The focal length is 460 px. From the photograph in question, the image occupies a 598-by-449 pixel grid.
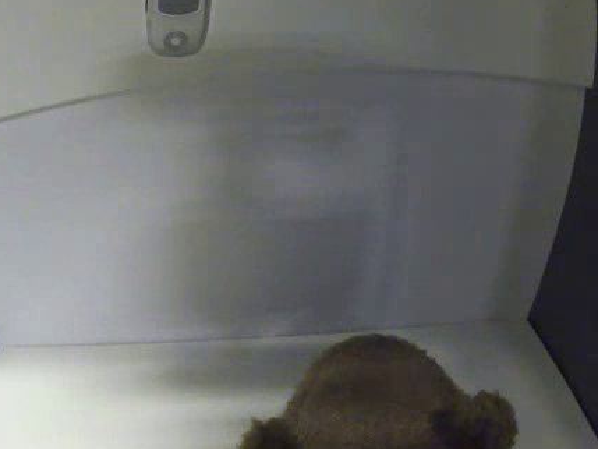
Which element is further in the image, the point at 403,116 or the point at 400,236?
the point at 400,236

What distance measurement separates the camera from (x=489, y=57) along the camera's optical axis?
177 mm

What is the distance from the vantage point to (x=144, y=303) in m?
0.236

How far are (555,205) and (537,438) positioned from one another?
0.440 ft

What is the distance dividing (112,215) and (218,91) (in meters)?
0.085

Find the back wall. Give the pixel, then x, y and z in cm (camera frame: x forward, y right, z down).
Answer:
(247, 218), at (21.4, -2.4, -0.4)

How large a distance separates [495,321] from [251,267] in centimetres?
15.1

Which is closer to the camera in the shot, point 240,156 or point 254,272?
point 240,156

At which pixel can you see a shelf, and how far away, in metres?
[247,23], 0.169 metres

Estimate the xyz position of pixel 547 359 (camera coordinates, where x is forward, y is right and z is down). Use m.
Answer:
(0.220, 0.142, 0.080)

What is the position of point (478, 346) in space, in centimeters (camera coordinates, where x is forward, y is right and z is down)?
(23.6, 10.3, 7.6)

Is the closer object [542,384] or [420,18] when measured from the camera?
[420,18]

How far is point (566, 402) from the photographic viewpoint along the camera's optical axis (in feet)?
0.622

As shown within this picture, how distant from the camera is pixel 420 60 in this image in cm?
17.8

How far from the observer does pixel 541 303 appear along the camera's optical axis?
0.772 ft

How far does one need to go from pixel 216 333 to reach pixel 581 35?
26.4 centimetres

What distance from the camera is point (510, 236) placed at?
0.223 meters

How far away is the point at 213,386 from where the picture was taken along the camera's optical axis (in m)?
0.218

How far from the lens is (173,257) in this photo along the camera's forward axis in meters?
0.222
